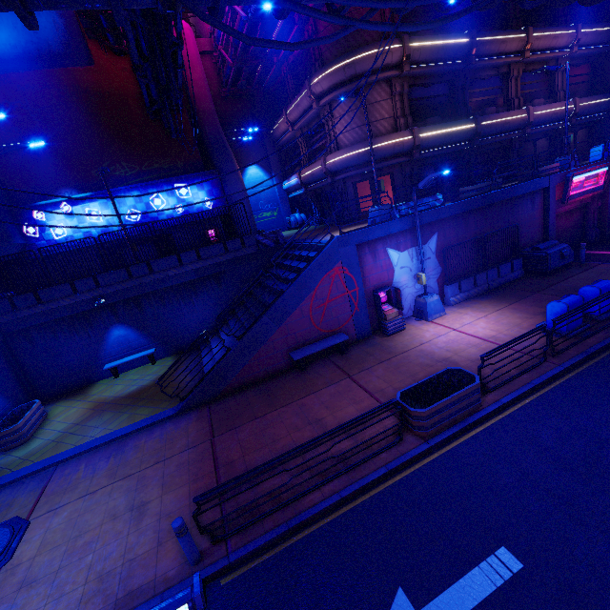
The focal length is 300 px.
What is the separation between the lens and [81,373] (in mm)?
15547

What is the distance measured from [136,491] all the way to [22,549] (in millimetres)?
2554

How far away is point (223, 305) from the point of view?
17.5 metres

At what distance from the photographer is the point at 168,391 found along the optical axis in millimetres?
13039

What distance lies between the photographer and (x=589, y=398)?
7836 mm

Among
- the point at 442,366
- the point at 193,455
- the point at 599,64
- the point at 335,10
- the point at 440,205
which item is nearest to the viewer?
the point at 335,10

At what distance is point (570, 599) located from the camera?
447 cm

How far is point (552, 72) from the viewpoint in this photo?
75.5 ft

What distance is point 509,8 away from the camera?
2014cm

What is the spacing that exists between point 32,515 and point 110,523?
110 inches

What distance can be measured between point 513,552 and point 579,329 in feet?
27.4

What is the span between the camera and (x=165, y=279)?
16062 millimetres

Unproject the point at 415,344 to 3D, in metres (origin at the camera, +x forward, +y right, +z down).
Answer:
(12.11, 4.37, 1.57)

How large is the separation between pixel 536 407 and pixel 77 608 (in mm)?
11000

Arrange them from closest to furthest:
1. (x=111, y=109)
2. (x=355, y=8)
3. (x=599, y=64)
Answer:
(x=355, y=8), (x=111, y=109), (x=599, y=64)

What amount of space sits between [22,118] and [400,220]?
22.7 m

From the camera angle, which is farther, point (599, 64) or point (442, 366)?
point (599, 64)

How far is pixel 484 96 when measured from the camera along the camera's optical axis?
21.3 metres

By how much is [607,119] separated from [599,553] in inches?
1352

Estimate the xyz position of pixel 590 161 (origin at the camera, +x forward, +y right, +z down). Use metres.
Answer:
(19.17, 17.94, -9.02)

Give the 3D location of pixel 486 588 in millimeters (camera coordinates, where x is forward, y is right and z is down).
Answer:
(4809, 2863, 4470)

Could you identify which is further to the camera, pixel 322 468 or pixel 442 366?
pixel 442 366

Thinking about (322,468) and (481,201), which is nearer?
(322,468)
